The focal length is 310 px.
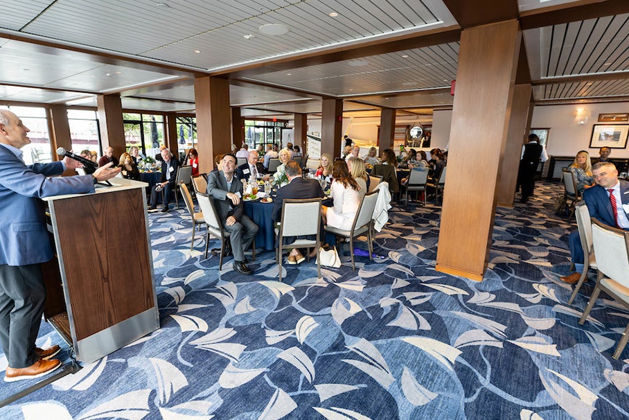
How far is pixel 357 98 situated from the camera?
10.4 metres

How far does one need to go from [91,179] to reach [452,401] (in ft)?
8.96

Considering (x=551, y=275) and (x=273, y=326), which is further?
(x=551, y=275)

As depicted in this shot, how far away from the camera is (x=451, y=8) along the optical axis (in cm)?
294

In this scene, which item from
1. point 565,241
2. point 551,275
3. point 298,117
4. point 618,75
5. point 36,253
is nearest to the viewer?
point 36,253

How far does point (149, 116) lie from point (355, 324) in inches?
732

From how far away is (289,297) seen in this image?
10.5 feet

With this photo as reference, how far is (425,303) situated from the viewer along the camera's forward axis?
316 centimetres

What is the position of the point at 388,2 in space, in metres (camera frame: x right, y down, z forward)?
(0.76, -2.12, 3.16)

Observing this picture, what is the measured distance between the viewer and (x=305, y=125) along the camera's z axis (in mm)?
17441

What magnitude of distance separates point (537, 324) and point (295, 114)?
1565 centimetres

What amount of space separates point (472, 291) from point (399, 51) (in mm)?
3759

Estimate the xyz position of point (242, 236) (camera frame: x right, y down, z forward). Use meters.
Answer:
(-0.91, 0.33, 3.86)

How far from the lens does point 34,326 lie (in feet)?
6.71

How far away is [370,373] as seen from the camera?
2204 millimetres

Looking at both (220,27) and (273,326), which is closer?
(273,326)

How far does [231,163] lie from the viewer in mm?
3912

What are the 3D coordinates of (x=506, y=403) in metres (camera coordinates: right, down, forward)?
(1.22, 1.23, 1.98)

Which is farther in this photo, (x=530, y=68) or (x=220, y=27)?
(x=530, y=68)

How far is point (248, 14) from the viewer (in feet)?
11.6

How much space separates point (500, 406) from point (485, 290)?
1.68 metres

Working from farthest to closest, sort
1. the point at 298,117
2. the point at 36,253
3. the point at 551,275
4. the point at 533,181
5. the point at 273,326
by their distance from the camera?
1. the point at 298,117
2. the point at 533,181
3. the point at 551,275
4. the point at 273,326
5. the point at 36,253

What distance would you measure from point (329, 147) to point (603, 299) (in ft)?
28.7
